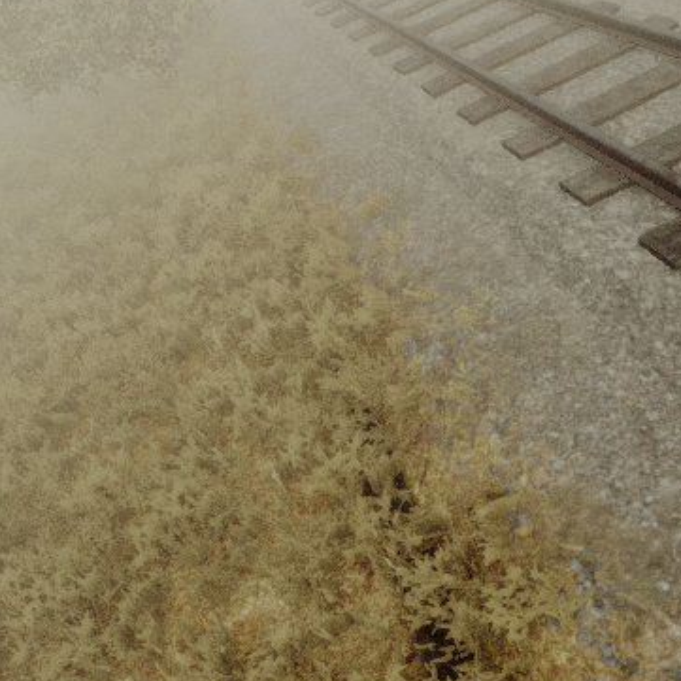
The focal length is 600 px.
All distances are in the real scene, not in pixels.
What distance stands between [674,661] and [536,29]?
6.96 meters

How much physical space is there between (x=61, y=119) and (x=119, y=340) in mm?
7928

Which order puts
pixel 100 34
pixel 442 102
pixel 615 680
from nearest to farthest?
pixel 615 680 → pixel 442 102 → pixel 100 34

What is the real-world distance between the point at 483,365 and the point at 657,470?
1330mm

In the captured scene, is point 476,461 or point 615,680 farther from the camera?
point 476,461

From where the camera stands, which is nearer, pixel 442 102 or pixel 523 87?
pixel 523 87

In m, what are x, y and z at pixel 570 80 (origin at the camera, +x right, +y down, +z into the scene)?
(2.45, -2.78, 6.18)

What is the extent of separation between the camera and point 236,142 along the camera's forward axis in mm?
8645

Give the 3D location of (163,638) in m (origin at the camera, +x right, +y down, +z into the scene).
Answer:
(-1.18, 1.98, 4.21)

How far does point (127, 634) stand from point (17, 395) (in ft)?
9.03

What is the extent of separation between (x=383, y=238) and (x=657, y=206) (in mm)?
2365

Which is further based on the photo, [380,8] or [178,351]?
[380,8]

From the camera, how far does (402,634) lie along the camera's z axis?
376 cm

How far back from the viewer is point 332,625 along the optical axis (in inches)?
149

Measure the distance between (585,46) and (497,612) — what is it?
20.3 feet

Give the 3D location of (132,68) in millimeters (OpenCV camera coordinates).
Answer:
(-3819, -5051, 11011)

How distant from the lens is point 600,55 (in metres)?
6.21

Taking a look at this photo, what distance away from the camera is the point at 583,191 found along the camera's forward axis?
4.79 metres

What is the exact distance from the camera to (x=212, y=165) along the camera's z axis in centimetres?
847

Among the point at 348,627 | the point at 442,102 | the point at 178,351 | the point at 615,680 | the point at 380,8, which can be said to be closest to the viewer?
the point at 615,680

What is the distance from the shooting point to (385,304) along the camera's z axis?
5140mm

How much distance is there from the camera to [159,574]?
14.1ft

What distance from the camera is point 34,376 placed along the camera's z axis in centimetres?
682
